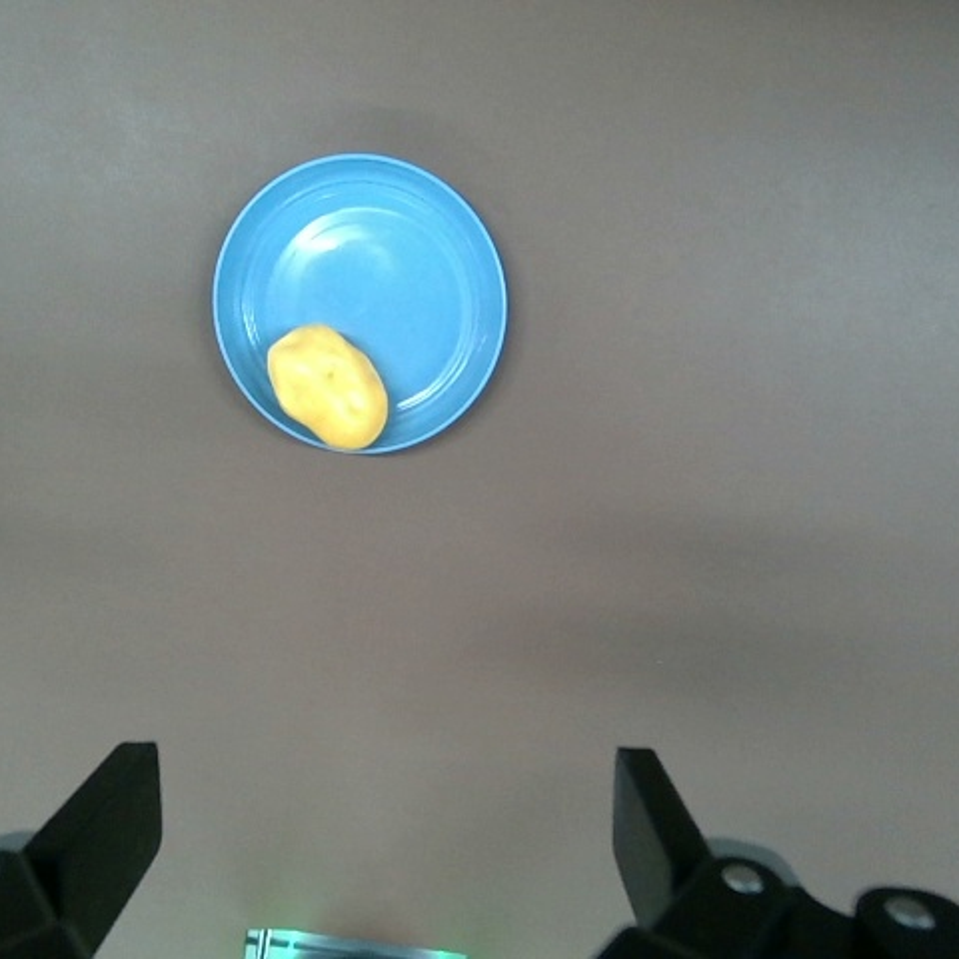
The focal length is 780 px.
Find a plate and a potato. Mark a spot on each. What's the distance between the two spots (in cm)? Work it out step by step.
Plate: pixel (418, 238), depth ~ 53.0 cm
Potato: pixel (326, 386), depth ~ 50.6 cm
Difference in the image plane ~ 12.0 cm
Depth difference = 53.0 - 50.6 = 2.4 cm
Straight-line distance = sqrt(difference in the image plane**2 + depth difference**2) = sqrt(12.0**2 + 2.4**2) = 12.2 cm
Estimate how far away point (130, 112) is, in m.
0.515
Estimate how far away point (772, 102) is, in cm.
51.9
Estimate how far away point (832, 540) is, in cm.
59.0
